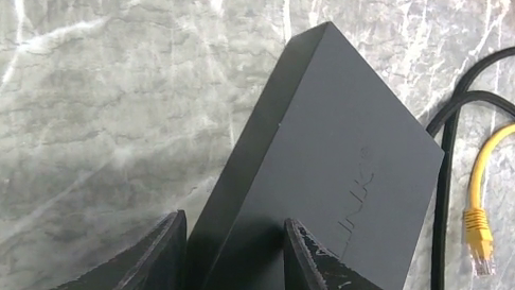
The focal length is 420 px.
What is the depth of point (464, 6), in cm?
28.3
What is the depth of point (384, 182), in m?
0.18
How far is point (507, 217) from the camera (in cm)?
31.0
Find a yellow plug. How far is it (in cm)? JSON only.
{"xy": [479, 236], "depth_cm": 26.7}
